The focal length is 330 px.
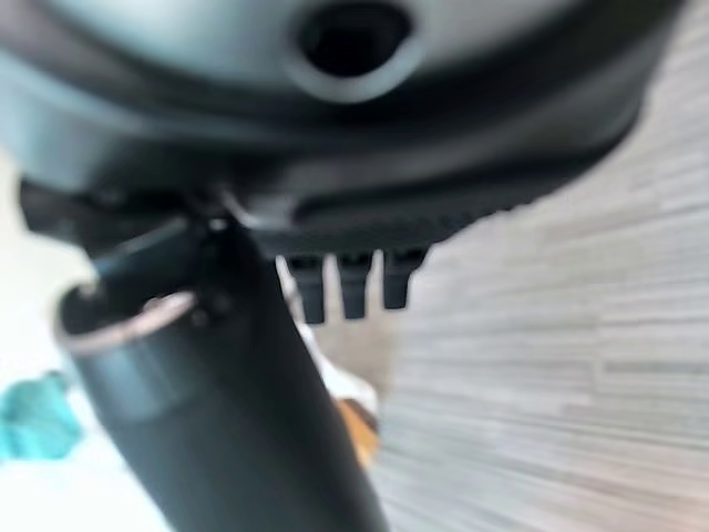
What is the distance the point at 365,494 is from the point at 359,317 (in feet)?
0.321

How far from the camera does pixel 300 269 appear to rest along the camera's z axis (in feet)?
0.443

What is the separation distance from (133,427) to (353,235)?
0.061m

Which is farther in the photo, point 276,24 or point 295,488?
point 295,488

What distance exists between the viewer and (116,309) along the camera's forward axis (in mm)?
63

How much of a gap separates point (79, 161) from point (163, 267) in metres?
0.021

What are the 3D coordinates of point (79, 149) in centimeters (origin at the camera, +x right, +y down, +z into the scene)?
(-4.1, -1.9, 5.0)

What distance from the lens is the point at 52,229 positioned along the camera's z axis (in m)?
0.057

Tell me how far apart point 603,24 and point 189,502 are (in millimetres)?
116

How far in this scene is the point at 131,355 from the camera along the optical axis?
62mm

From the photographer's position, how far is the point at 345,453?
0.091 meters

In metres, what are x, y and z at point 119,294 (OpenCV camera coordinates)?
(-0.043, 0.003, 0.062)

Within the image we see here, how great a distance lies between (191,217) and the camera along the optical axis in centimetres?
6.1

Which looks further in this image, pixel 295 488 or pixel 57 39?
pixel 295 488

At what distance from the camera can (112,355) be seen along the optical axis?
61mm

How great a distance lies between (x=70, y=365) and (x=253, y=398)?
0.110ft

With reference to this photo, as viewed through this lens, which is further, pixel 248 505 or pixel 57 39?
pixel 248 505

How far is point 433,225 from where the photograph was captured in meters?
0.078

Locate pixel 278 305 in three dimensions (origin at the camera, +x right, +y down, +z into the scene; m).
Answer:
(-0.017, 0.006, 0.075)

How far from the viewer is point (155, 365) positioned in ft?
0.206

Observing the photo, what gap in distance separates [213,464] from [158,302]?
3.7 cm
